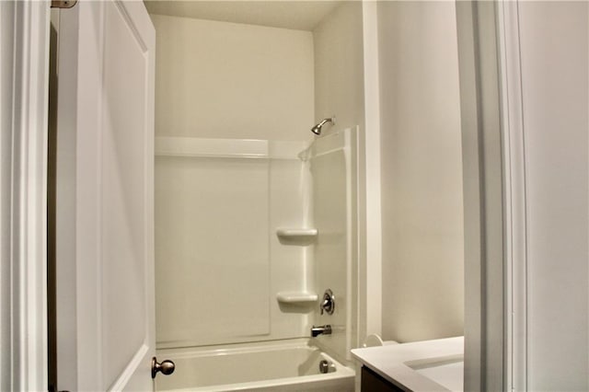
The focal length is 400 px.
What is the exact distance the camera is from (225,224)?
250 cm

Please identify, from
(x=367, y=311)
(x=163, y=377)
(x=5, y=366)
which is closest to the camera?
(x=5, y=366)

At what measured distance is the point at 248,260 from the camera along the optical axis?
2.53 meters

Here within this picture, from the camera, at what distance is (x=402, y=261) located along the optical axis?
1740 mm

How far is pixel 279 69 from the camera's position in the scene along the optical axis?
8.77 feet

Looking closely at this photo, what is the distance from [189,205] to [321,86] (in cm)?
113

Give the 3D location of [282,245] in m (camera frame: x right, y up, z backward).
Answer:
(-0.08, -0.32, -2.59)

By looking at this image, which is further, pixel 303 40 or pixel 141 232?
pixel 303 40

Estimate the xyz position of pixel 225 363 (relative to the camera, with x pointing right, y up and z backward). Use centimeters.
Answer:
(-41, -100, -239)

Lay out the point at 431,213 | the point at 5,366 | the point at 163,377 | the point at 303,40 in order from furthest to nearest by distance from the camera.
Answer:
the point at 303,40
the point at 163,377
the point at 431,213
the point at 5,366

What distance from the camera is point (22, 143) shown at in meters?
0.58

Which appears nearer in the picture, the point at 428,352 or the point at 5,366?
the point at 5,366

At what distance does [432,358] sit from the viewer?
1092 mm

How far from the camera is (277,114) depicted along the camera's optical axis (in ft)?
8.73

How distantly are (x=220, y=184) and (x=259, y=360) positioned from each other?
111 cm

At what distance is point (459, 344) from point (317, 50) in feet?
6.80

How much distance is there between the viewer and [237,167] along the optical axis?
2.54 meters

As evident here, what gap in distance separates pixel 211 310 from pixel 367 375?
5.16 feet

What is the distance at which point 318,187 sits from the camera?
2498 mm

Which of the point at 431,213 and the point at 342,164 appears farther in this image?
the point at 342,164

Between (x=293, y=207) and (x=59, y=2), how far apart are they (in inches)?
77.5

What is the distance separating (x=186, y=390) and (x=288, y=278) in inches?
41.3

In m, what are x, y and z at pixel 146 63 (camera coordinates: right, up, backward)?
(-0.51, 0.46, -1.38)
